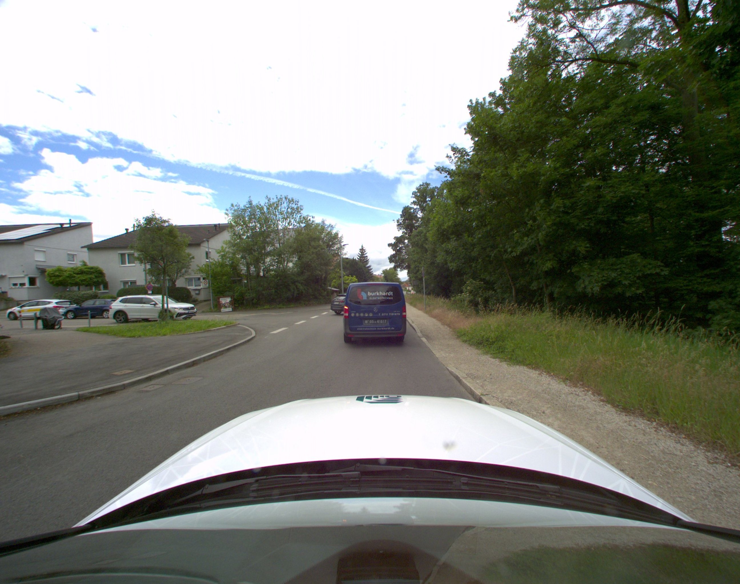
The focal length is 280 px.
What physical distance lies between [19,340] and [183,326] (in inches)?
204

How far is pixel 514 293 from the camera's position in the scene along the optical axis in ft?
52.6

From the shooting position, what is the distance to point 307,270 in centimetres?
3057

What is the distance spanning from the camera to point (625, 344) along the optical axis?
14.3 ft

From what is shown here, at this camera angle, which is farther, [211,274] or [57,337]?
[211,274]

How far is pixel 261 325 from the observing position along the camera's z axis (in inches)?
520

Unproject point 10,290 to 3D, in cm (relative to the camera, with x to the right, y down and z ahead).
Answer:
(-3622, 4, 2747)

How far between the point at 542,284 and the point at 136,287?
110 ft

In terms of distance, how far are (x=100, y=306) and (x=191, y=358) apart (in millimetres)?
20779

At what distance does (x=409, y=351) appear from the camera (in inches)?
280

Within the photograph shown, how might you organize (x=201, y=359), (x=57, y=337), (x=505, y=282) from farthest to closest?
(x=505, y=282)
(x=57, y=337)
(x=201, y=359)

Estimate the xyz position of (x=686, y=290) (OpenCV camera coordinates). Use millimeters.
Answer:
(9082, 3, 8083)

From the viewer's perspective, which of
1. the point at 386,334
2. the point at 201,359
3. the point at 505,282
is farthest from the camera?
the point at 505,282

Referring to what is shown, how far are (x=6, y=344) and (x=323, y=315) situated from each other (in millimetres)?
12566

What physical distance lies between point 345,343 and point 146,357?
485 centimetres

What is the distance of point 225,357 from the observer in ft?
22.1

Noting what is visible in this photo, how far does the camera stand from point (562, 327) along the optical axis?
6.52 metres

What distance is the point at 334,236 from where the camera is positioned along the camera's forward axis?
3530cm

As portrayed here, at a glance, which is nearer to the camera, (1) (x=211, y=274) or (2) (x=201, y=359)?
(2) (x=201, y=359)

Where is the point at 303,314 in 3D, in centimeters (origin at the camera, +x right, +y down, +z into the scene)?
(-501, 169, 1938)

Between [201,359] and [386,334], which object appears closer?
[201,359]

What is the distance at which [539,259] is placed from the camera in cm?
1007

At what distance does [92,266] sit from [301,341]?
3200 cm
